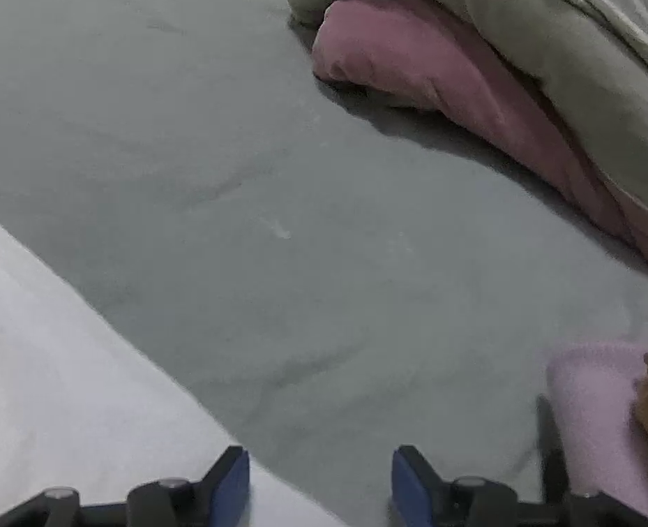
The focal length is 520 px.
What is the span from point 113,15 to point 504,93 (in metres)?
0.340

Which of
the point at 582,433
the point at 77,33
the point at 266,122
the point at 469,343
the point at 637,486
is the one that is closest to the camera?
the point at 637,486

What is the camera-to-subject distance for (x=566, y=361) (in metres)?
0.191

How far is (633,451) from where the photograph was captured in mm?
147

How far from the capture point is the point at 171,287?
214mm

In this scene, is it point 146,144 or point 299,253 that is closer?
point 299,253

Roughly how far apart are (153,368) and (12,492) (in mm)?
71

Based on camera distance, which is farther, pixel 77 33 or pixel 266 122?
pixel 77 33

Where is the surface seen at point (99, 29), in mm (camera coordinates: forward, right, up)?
(384, -188, 206)

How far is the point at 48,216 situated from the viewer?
22.7 centimetres

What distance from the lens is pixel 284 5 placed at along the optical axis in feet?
1.644

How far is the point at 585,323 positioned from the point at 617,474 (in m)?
0.134

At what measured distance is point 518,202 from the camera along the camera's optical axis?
0.328 m

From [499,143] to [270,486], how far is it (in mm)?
274

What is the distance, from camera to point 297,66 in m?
0.396

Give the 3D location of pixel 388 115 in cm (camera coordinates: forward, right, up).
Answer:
(36.5, 4.6, 10.8)

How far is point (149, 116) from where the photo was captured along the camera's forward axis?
0.302 m
